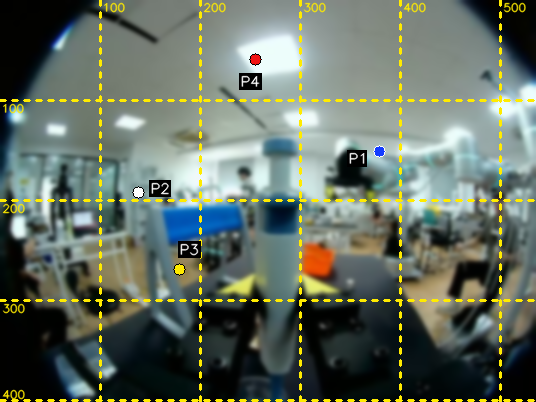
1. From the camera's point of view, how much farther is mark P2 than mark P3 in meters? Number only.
1.00
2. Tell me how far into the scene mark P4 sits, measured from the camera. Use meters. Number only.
1.41
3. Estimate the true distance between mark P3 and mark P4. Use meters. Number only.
2.93
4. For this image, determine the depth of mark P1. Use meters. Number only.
4.37
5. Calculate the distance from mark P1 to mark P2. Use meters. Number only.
6.51
